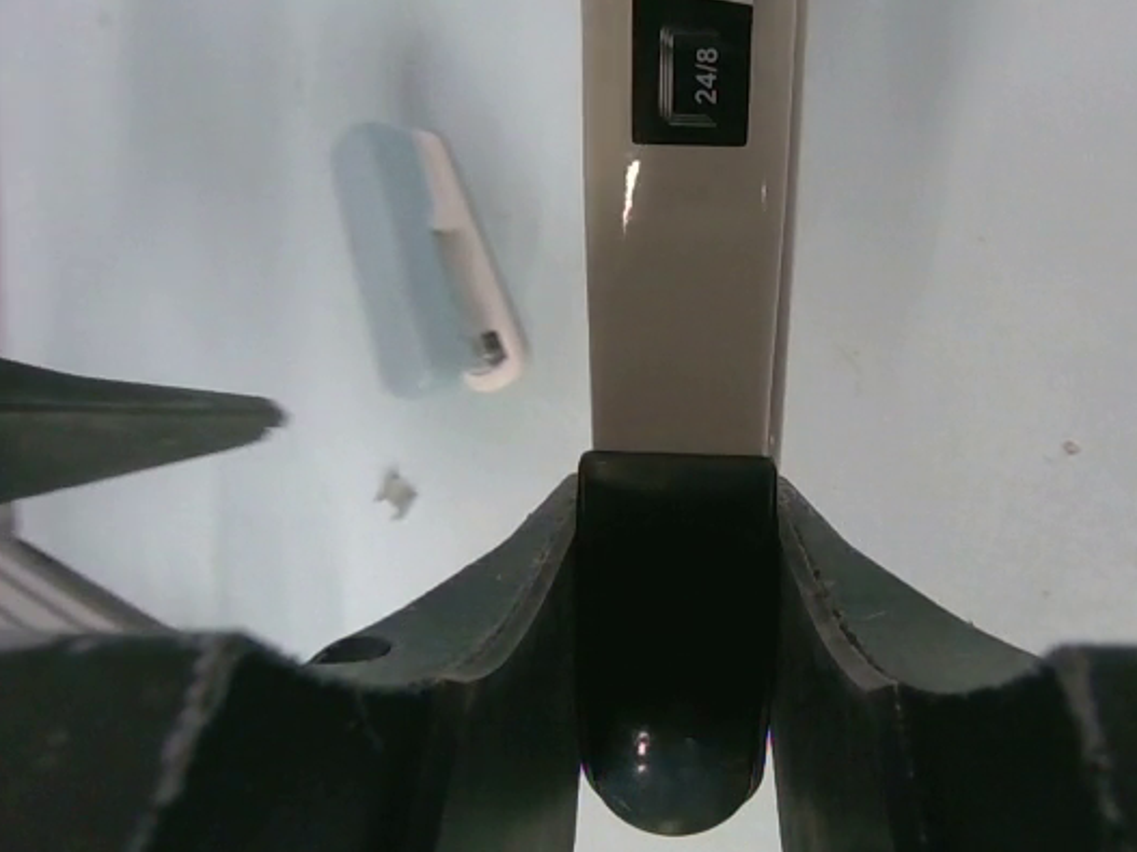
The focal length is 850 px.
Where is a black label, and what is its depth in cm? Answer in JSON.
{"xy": [691, 42], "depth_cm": 11.6}
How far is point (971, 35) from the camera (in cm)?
24.4
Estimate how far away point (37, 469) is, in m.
0.183
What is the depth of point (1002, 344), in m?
0.255
